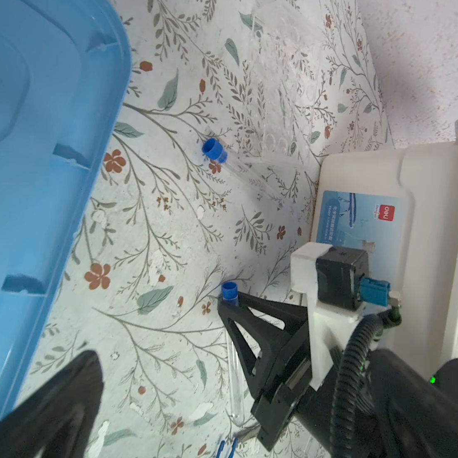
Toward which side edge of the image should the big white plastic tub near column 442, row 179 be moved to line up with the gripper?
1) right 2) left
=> 2) left
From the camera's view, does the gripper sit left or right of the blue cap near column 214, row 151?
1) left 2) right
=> 2) right
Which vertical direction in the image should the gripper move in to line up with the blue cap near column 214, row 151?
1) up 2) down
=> 1) up
